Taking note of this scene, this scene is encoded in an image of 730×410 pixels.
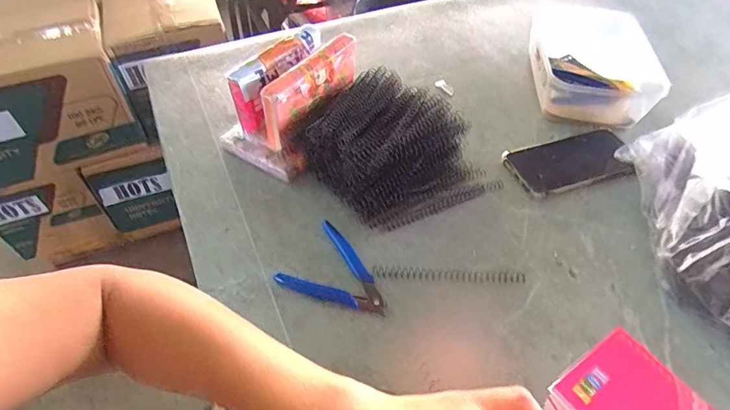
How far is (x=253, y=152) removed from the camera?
1.863 ft

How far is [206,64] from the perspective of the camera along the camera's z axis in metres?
0.752

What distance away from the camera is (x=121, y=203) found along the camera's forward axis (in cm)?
140.0

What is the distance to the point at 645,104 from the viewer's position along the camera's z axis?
2.012 ft

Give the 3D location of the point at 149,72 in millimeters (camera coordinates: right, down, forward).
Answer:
(-382, -235, 774)

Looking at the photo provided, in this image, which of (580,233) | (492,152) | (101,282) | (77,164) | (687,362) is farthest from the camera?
(77,164)

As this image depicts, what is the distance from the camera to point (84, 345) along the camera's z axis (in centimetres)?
27.1

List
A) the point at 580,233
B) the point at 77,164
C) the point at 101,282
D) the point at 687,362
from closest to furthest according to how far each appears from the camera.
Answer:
the point at 101,282 < the point at 687,362 < the point at 580,233 < the point at 77,164

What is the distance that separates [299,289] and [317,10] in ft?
4.301

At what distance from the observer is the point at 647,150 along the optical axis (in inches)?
22.34

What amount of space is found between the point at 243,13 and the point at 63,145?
49.73 inches

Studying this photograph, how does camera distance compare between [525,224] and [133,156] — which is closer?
[525,224]

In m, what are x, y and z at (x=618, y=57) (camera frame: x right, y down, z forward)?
(0.395, -0.230, 0.686)

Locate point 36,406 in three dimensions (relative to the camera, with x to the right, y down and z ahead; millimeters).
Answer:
(-860, 527, 1167)

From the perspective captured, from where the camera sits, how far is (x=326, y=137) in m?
0.507

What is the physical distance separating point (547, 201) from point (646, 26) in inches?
26.05

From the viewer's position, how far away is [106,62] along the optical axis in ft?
3.372

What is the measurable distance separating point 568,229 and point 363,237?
0.241m

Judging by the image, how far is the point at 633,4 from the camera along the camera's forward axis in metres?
0.980

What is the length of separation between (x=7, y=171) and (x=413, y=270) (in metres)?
1.235

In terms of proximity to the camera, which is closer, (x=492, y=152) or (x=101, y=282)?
(x=101, y=282)

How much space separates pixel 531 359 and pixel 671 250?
19.8cm

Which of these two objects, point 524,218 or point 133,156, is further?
point 133,156
